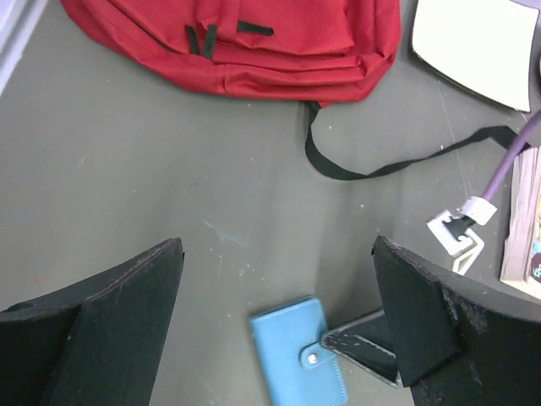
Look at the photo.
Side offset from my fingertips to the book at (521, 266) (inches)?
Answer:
right 12.1 in
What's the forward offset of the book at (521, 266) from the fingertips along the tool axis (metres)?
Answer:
~0.124 m
